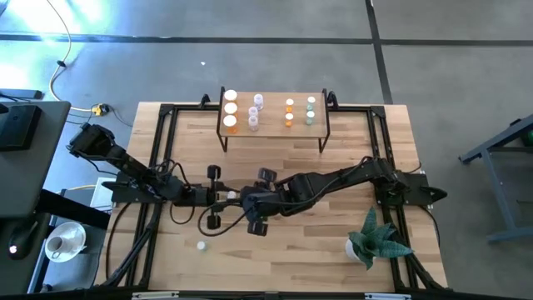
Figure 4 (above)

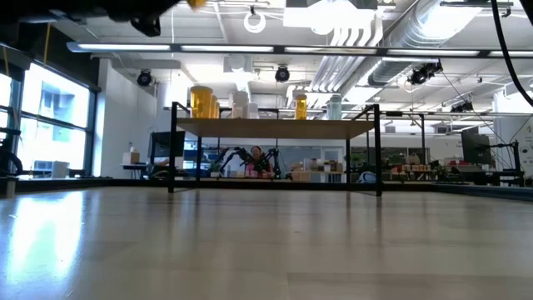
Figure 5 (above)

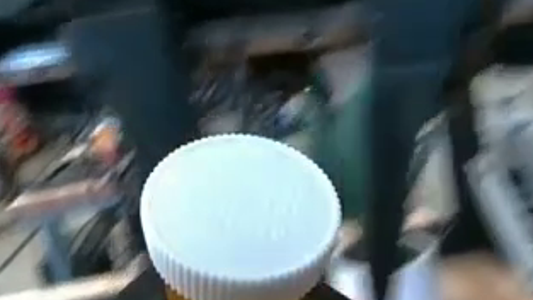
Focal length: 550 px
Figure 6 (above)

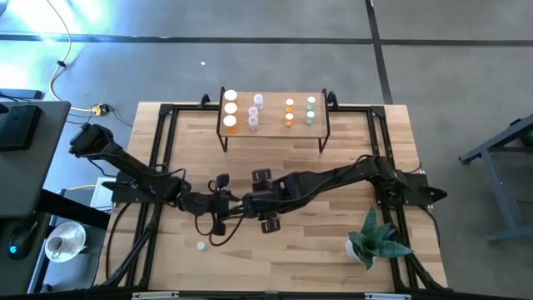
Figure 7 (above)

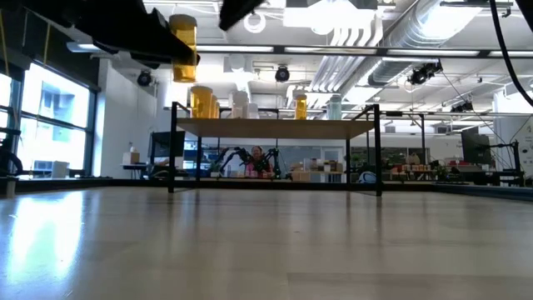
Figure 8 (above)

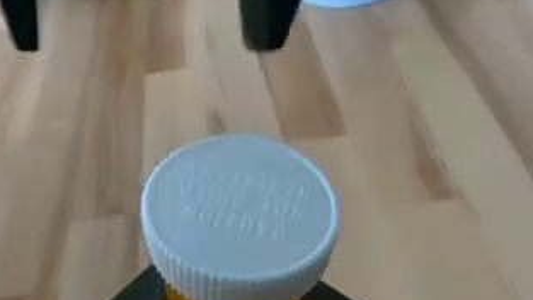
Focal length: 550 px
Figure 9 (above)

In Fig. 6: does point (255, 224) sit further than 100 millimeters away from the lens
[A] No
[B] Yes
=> [A]
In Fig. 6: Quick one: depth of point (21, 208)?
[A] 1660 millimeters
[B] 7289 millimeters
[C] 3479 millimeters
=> [A]
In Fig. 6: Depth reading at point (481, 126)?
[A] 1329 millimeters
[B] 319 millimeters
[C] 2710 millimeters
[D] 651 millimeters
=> [D]
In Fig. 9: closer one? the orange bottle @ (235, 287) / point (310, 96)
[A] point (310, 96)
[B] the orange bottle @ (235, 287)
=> [B]
